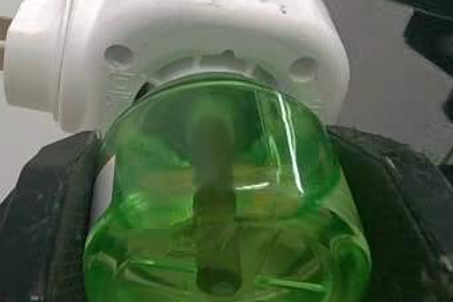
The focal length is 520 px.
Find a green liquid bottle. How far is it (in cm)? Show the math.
Position in the image: (227, 248)
Edge pixels: (94, 197), (365, 240)
Apparent size = sqrt((365 - 94)**2 + (240 - 197)**2) = 274 px
Real size ~ 3.8 cm
Depth = focal length * real size / apparent size = 520 * 3.8 / 274 = 7.2 cm
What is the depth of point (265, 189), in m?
0.069
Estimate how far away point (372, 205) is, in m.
0.074
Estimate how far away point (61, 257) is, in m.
0.064
